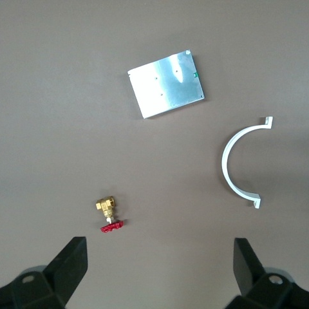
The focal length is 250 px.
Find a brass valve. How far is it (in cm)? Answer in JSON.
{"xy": [109, 214], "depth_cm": 56.5}
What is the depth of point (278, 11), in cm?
50.1
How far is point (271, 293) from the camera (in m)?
0.10
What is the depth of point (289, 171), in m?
0.55
